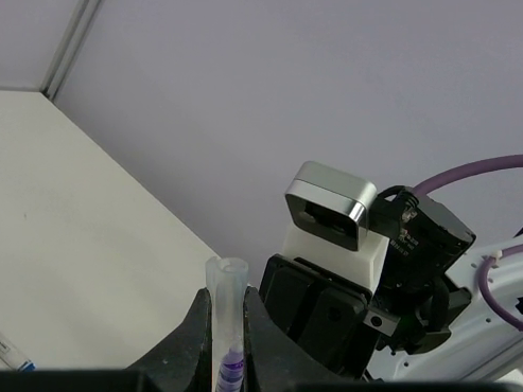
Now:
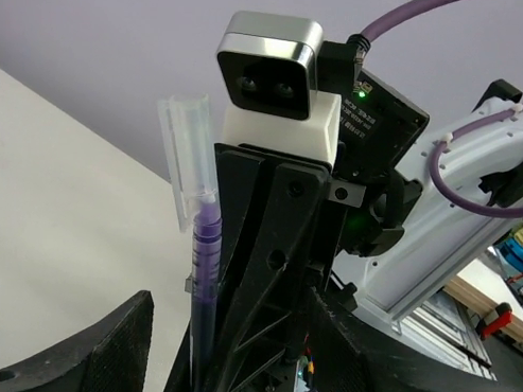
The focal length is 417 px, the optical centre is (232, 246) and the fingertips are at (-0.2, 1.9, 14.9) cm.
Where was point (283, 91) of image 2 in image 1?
[337, 229]
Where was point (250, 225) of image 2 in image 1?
[292, 335]
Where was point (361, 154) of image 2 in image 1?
[404, 269]
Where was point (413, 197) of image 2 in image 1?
[461, 303]
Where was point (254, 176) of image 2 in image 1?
[301, 296]
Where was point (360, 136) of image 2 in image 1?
[404, 254]
